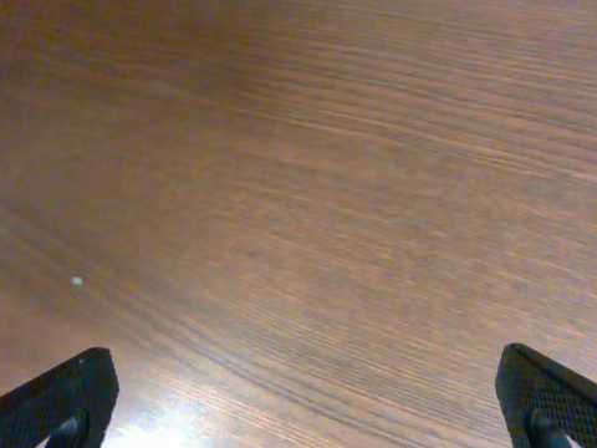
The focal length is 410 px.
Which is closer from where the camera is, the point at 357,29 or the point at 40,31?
the point at 357,29

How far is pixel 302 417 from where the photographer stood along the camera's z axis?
0.775 feet

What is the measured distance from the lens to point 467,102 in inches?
8.70

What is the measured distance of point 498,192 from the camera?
0.213 metres

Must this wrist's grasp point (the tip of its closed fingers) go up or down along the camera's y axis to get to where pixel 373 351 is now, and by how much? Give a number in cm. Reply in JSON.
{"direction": "down", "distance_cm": 3.8}

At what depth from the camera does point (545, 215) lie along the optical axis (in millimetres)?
206

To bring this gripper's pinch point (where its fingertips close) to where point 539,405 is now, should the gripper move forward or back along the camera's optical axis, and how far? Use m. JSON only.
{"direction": "back", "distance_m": 0.017}

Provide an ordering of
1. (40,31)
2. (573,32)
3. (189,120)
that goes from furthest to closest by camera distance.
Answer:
1. (40,31)
2. (189,120)
3. (573,32)

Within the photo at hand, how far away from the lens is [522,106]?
212 millimetres

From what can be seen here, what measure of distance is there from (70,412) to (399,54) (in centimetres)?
23.1

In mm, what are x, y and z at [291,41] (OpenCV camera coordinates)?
(-4, -115, 255)

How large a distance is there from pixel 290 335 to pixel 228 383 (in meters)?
0.052

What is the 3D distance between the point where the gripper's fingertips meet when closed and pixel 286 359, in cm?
15.4

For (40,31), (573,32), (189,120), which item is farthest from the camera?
(40,31)

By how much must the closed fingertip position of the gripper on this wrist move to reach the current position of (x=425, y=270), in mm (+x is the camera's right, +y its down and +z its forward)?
(69, -8, 126)

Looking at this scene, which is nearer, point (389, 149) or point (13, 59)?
point (389, 149)

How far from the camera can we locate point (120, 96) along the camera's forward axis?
291 mm

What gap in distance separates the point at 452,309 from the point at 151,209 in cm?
20.0

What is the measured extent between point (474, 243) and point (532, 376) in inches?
5.69

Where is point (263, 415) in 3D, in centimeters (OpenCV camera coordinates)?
(-2.1, 11.5, 24.3)

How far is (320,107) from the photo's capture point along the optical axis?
0.246 metres

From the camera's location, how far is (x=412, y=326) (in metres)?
0.222

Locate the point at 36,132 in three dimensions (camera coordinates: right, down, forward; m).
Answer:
(-0.199, -0.070, 0.311)

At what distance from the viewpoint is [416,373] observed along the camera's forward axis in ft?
0.720

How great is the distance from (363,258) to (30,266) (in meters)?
0.248

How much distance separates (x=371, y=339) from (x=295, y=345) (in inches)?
1.79

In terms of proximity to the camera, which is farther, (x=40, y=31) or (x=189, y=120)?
(x=40, y=31)
